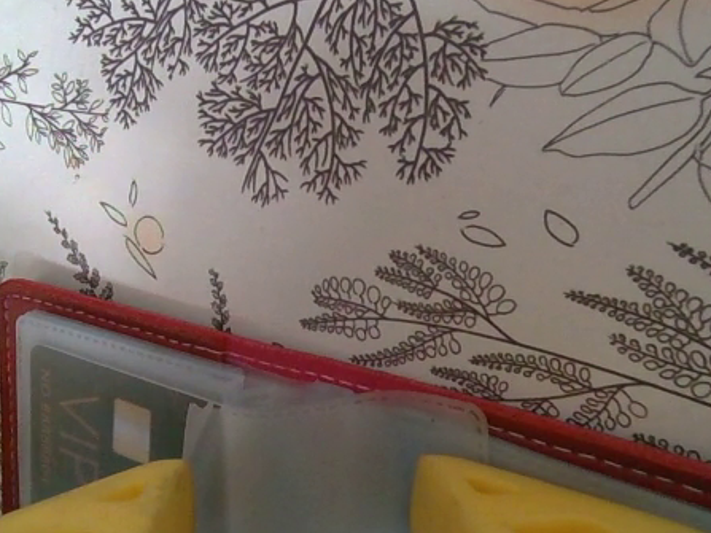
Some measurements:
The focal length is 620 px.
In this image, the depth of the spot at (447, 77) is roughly 87 millimeters.
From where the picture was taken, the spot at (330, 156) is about 96 millimeters away.
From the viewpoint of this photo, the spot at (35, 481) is 124 millimeters away.
